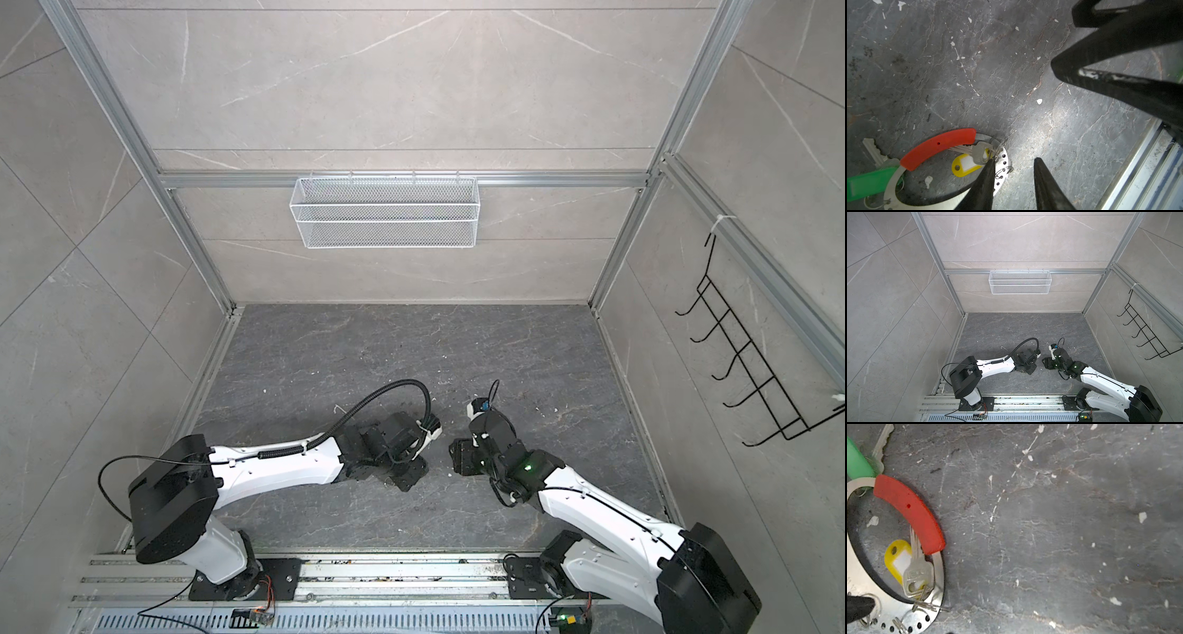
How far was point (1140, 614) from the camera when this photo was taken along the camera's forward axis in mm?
158

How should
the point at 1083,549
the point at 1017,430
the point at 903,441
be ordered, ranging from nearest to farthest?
the point at 1083,549 < the point at 1017,430 < the point at 903,441

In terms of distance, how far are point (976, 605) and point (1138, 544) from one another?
11.2cm

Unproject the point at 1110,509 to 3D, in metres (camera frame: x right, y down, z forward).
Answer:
(0.058, -0.011, 0.166)

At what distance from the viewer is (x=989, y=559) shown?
0.199 metres

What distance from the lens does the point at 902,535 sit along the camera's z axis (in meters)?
0.231

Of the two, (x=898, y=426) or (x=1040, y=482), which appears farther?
(x=898, y=426)

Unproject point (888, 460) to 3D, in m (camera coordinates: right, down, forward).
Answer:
(-0.106, -0.056, 0.244)

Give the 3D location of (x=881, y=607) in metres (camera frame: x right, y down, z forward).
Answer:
(-0.098, 0.052, 0.232)

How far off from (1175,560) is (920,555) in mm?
170

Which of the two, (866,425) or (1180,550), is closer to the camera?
(1180,550)

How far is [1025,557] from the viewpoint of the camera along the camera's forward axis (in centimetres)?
18.8

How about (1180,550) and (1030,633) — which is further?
(1030,633)

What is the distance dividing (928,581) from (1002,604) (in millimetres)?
58

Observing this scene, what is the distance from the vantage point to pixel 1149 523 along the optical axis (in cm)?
15.7

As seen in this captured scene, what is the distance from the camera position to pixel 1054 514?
18.1cm

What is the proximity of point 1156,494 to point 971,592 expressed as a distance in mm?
133

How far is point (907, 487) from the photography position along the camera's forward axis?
22.4cm

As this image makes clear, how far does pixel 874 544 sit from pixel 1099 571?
178 millimetres

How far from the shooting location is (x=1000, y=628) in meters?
0.193

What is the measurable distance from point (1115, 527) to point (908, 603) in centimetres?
15.5

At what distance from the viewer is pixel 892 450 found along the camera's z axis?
242 mm

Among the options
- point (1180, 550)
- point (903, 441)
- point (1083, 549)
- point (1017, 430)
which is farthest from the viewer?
point (903, 441)
